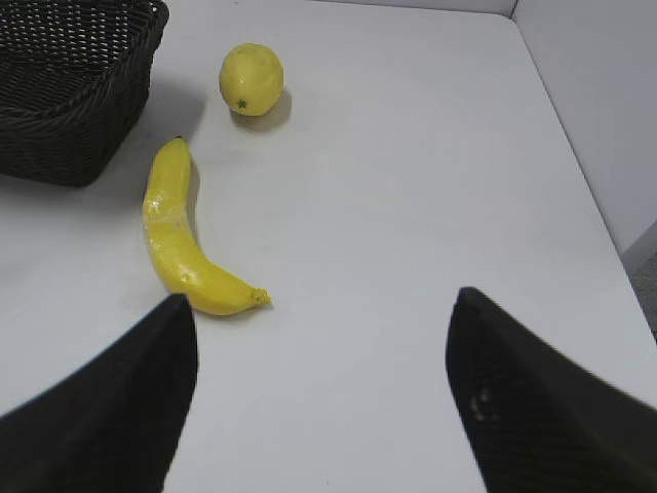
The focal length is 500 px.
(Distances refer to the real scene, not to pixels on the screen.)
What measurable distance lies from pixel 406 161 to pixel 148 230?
0.235 metres

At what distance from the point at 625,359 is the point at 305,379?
0.225 m

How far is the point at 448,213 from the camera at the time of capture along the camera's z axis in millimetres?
431

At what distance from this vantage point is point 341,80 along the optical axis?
0.545 metres

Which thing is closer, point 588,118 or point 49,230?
point 49,230

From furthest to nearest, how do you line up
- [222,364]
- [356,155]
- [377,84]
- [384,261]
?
[377,84]
[356,155]
[384,261]
[222,364]

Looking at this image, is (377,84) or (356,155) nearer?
(356,155)

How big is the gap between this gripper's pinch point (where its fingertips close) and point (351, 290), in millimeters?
260

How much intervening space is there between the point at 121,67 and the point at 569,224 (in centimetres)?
38.0

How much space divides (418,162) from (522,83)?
0.186m

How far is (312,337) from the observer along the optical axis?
1.168ft

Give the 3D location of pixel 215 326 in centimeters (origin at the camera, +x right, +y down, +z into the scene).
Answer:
(-8.2, 7.0, 35.9)

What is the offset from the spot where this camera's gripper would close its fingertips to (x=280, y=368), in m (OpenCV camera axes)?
(-0.033, 0.070, 0.221)

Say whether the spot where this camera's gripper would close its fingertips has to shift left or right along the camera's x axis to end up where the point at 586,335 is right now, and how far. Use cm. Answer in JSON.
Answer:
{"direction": "right", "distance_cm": 18.6}

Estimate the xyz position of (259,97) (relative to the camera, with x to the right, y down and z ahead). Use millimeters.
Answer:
(-65, -119, 461)

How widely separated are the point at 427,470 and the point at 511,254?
0.600 ft

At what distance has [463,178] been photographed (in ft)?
1.500

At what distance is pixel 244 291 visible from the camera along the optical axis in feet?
1.143

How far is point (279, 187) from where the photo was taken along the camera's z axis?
442 mm

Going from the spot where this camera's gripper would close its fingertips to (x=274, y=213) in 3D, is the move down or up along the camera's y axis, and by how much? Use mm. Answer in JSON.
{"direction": "up", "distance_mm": 38}

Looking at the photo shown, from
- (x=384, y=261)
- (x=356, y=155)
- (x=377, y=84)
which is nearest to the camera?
(x=384, y=261)

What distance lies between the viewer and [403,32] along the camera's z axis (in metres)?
0.615

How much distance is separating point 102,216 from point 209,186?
3.50 inches

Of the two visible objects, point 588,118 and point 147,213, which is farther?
point 588,118

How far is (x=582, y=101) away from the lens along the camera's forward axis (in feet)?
1.589

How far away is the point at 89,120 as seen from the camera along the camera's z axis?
37.0 cm

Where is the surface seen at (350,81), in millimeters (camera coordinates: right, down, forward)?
(21, -158, 544)
